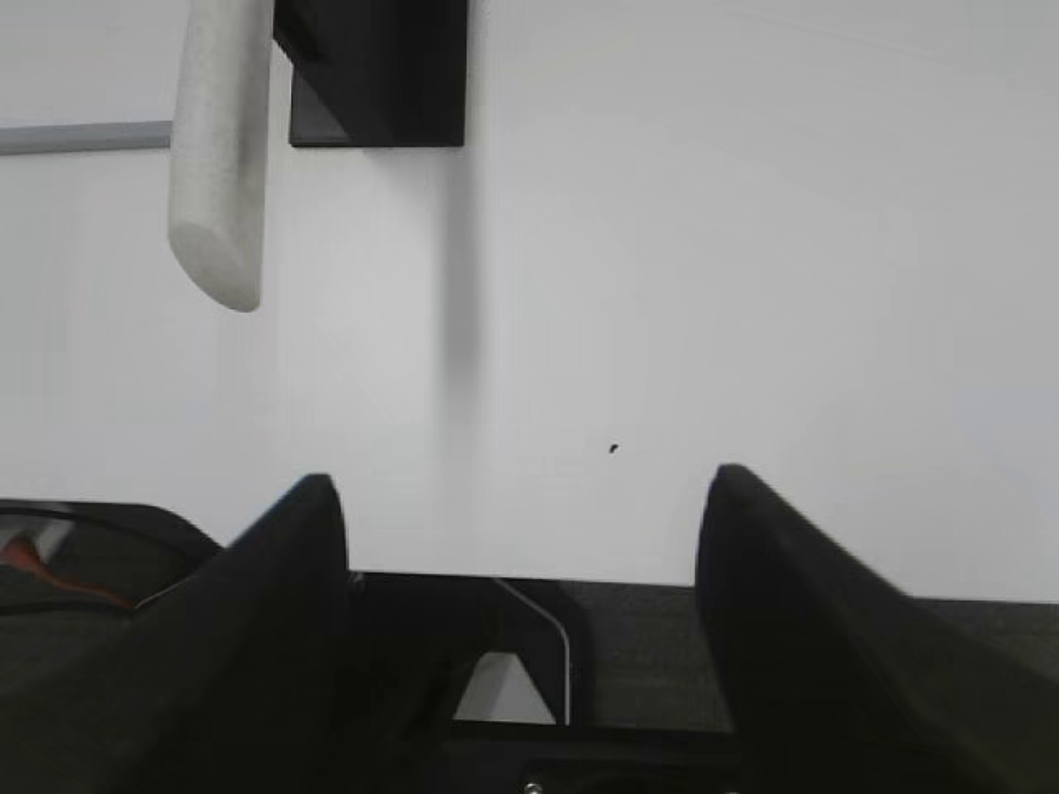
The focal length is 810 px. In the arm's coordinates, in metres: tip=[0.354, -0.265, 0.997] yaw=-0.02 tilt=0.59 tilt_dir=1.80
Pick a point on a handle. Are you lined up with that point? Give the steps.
Handle: at (219, 153)
Spot straight below the gripper: (602, 500)
Offset right in the image ≈ -0.086 m
Offset up in the image ≈ 0.091 m
Image right, in the arm's axes = (cos(yaw), sin(yaw)) = (cos(-0.02), sin(-0.02)) = (1.000, -0.020)
Image up, in the arm's axes = (-sin(yaw), cos(yaw)) = (0.020, 1.000)
Move = offset right · image right + offset up · image up = -0.086 · (1.000, -0.020) + 0.091 · (0.020, 1.000) = (-0.084, 0.093) m
New position = tip + move = (0.354, -0.265) + (-0.084, 0.093) = (0.270, -0.172) m
Distance to move = √((-0.084)² + 0.093²) = 0.125 m
Lined up (within 0.02 m)? 0.125 ≥ 0.02, so no
